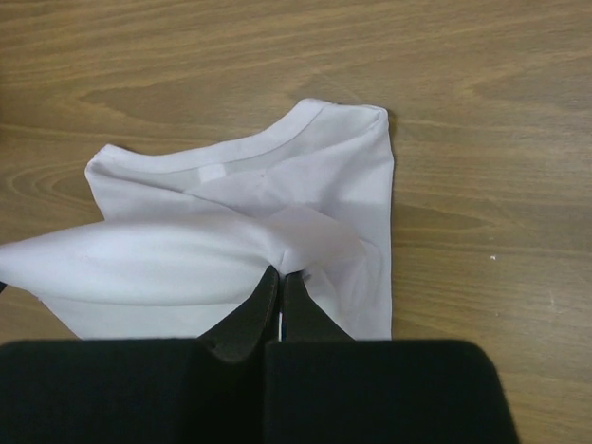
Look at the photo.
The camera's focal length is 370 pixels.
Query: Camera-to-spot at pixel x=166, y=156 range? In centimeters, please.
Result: 27.9
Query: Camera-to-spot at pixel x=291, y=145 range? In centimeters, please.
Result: 23.9
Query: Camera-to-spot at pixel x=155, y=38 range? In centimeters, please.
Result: 27.0
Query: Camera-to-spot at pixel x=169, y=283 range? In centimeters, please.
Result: 16.7
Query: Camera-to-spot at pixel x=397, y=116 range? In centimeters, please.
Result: 21.5
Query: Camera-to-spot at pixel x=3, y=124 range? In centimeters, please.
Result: 35.2
